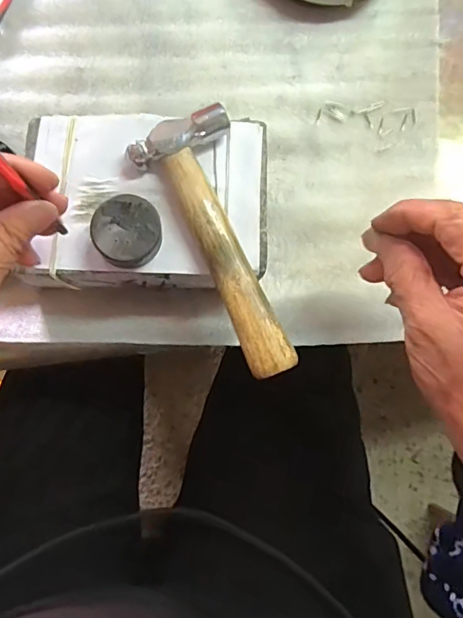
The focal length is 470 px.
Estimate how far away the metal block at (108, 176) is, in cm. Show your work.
Edge pixels: (25, 155), (267, 155)
Real span ~ 15.3 cm
Apparent span = 267 - 25 = 242 px
Depth = focal length * real span / apparent span = 470 * 15.3 / 242 = 29.7 cm
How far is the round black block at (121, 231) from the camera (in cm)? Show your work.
Edge pixels: (127, 193), (127, 269)
Real span ~ 4.2 cm
Apparent span = 269 - 193 = 76 px
Depth = focal length * real span / apparent span = 470 * 4.2 / 76 = 26.0 cm
